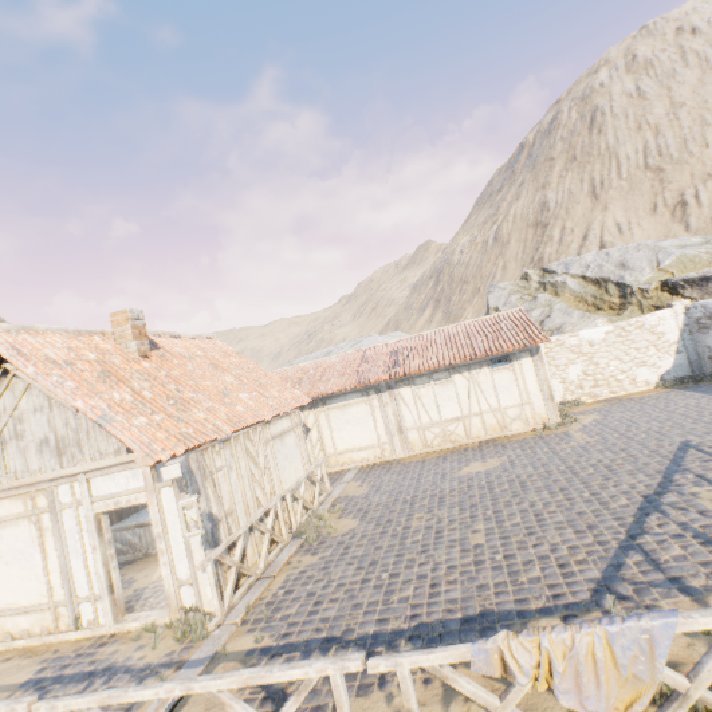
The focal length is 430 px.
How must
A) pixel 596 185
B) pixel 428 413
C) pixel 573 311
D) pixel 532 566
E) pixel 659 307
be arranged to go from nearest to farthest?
pixel 532 566 → pixel 428 413 → pixel 659 307 → pixel 573 311 → pixel 596 185

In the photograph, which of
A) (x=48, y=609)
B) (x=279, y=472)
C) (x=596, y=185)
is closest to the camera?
(x=48, y=609)

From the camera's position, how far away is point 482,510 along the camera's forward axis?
9.50 m

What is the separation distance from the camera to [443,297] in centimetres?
6524

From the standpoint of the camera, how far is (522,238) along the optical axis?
55554 millimetres

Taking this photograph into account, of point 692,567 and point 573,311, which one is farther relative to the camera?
point 573,311

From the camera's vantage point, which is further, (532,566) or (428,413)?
(428,413)

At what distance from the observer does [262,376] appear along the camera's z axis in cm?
1424

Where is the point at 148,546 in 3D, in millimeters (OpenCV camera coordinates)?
(-5747, 5258, 12579)

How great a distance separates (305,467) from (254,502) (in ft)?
10.5

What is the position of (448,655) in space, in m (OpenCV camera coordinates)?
(0.78, 2.47, 3.69)

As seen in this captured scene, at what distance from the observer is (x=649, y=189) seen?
141ft

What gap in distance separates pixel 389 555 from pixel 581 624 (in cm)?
543

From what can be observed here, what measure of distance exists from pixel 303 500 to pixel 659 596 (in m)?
8.21

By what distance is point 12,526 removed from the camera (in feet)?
29.5

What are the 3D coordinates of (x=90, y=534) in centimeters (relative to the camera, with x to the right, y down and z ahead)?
(-495, 332, 851)

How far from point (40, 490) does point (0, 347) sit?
294cm

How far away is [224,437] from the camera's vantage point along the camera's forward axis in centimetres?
935

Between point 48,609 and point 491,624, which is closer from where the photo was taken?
point 491,624

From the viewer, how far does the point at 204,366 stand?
12180 millimetres

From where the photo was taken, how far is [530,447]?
13362 mm

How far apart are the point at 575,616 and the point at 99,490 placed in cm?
823

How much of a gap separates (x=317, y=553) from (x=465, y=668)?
4998mm
